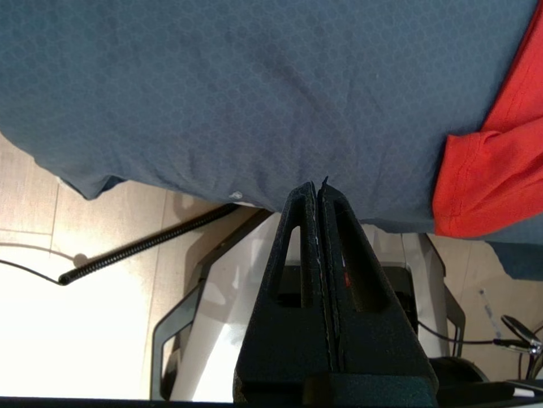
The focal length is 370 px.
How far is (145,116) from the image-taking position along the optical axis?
23.9cm

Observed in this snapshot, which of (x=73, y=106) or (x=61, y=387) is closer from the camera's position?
(x=73, y=106)

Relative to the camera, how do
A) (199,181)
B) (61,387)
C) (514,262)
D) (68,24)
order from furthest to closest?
1. (61,387)
2. (514,262)
3. (199,181)
4. (68,24)

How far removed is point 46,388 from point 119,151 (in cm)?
73.1

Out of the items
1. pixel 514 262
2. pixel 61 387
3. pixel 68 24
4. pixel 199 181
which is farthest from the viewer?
pixel 61 387

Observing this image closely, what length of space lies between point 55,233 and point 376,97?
67.6cm

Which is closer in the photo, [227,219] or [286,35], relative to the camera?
[286,35]

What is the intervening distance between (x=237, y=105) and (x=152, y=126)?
0.057 metres

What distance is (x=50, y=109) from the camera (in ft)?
0.769

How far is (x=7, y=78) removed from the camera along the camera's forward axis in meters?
0.223

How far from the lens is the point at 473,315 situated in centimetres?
96.3

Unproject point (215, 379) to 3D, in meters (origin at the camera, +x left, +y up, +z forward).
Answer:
(0.087, -0.271, 0.568)

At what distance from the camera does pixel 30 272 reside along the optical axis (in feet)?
2.317

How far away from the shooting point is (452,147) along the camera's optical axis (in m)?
0.263

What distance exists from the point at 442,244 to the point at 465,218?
660 millimetres

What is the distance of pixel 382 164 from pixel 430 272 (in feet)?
1.476

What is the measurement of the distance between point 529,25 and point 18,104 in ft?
1.144

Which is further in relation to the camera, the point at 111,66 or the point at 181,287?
the point at 181,287

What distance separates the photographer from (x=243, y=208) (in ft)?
2.589

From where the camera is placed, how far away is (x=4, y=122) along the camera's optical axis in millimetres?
249

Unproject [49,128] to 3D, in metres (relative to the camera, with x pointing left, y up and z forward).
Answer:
(0.146, 0.049, 0.245)

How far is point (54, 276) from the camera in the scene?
0.719 metres

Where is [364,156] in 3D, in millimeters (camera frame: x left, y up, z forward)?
(-68, 35, 271)
